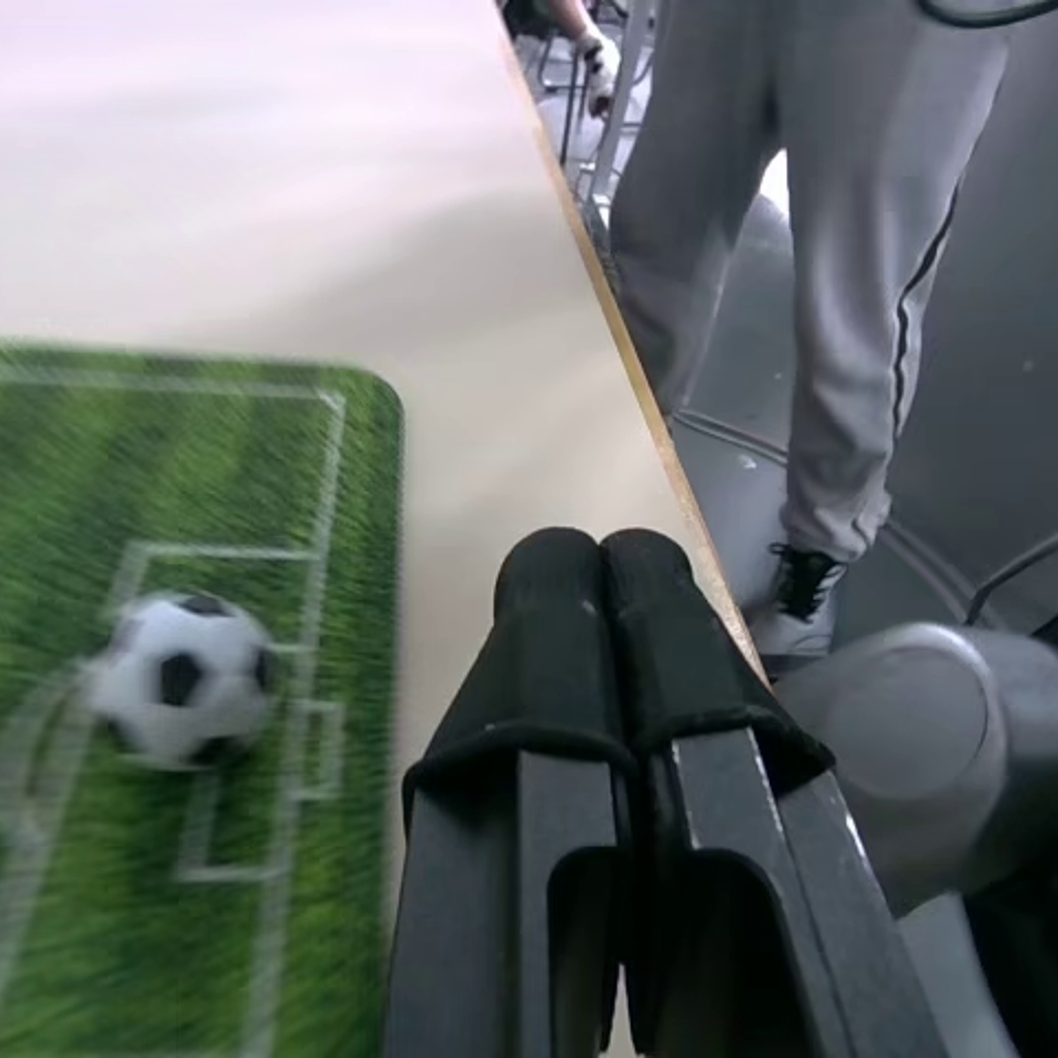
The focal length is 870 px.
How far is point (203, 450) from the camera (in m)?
0.167
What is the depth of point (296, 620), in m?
0.138
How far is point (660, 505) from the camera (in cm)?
17.1
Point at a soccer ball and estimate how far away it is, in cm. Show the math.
Pixel: (181, 682)
Opposite edges: (179, 596), (179, 770)
Apparent size = 770 − 596 = 174 px
Physical size ≈ 2.4 cm
Distance from the camera = focal length × physical size / apparent size = 870 × 2.4 / 174 = 12.0 cm
